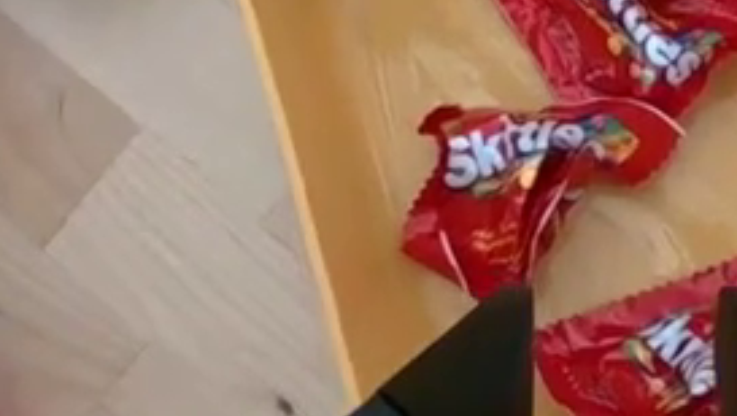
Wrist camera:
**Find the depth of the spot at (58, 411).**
~28.0 cm

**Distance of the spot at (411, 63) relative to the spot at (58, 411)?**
~14.6 cm

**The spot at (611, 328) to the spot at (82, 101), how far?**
~18.3 cm

